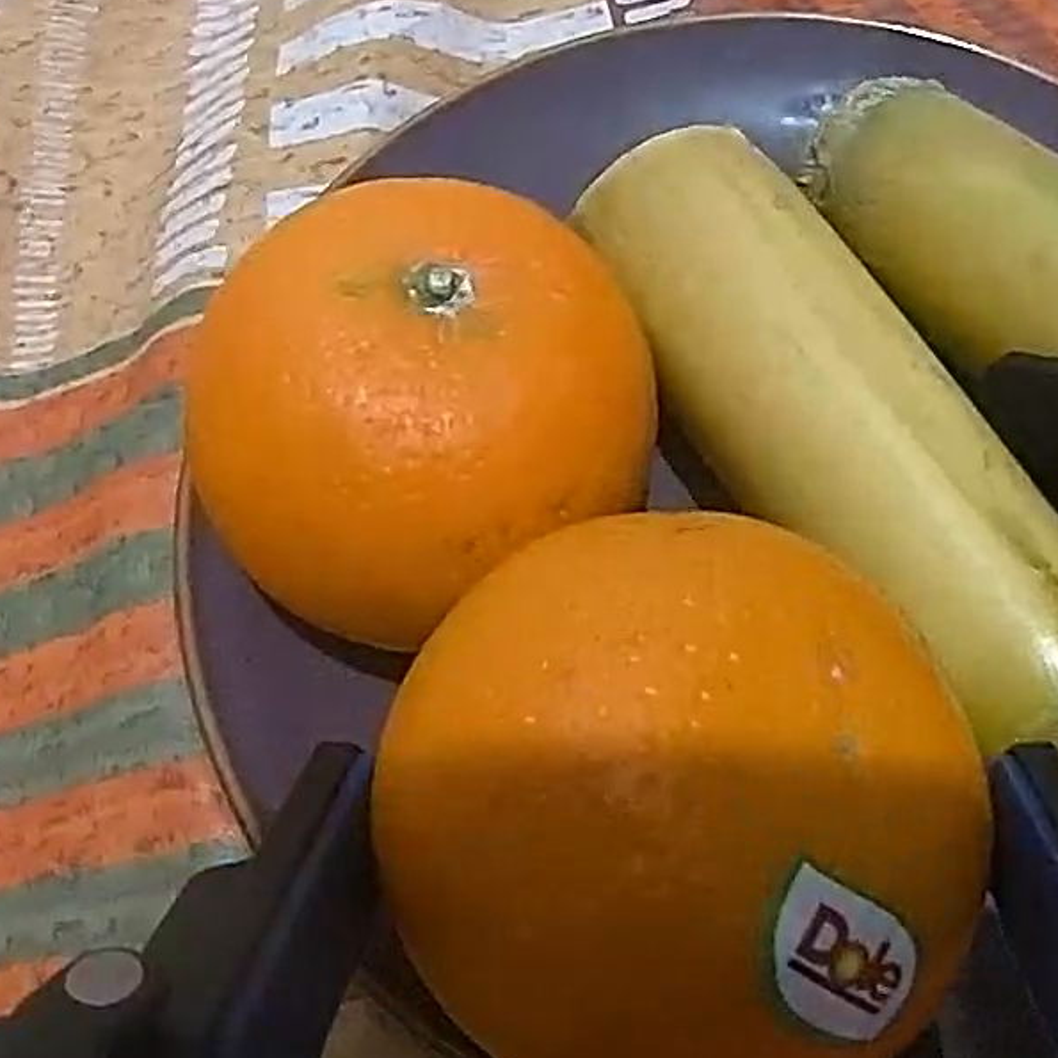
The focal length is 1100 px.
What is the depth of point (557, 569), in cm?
10.4
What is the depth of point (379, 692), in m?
0.143
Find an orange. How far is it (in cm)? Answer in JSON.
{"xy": [416, 381], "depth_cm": 12.1}
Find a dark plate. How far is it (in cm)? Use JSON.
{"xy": [545, 123], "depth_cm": 18.6}
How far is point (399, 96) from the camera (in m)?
0.193
